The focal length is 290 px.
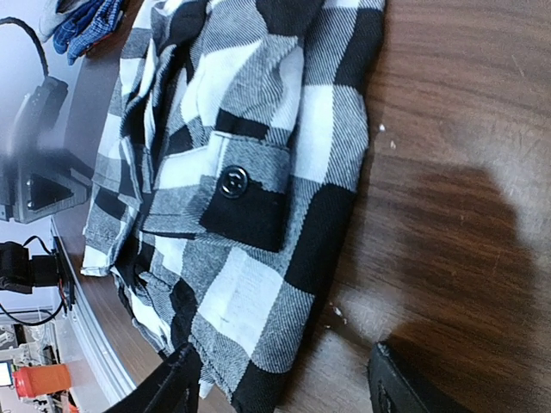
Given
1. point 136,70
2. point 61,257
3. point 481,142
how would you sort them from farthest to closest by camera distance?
point 61,257, point 136,70, point 481,142

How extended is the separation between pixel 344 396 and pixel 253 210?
8.8 centimetres

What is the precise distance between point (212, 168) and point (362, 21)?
86 millimetres

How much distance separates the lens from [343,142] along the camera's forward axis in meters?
0.101

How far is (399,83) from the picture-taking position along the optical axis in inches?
3.77

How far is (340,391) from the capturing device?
0.105 m

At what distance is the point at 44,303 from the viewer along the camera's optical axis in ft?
1.913

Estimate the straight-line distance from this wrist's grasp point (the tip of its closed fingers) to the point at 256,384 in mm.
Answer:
27

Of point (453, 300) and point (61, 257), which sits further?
point (61, 257)

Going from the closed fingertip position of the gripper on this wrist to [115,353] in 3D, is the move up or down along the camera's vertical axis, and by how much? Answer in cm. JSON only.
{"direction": "down", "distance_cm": 11.8}

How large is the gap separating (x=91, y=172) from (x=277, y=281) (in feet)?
0.884

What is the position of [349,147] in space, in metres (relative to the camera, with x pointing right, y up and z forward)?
(0.025, 0.020, 0.101)

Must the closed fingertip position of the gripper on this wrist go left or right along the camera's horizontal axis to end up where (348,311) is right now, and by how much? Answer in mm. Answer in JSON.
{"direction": "right", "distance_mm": 25}

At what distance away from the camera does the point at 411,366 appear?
0.230 feet

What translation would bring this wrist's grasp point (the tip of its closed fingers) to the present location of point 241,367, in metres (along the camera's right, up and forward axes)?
(-0.018, -0.015, 0.019)

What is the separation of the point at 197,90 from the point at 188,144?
2.8 centimetres

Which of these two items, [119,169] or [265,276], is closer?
[265,276]

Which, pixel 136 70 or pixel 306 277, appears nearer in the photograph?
pixel 306 277

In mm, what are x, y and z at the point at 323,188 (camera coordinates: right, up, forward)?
(16, 6, 104)

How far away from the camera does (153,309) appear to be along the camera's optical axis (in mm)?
173

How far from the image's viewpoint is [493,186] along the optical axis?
0.247 ft

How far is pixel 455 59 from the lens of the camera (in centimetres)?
8.2

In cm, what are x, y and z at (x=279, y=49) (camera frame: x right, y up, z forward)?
(0.0, 5.8, 9.9)

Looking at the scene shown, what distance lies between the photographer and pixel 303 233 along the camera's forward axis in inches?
4.10

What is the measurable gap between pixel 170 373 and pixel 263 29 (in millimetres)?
134

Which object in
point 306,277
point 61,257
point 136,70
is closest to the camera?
point 306,277

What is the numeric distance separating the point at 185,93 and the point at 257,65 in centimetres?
5.2
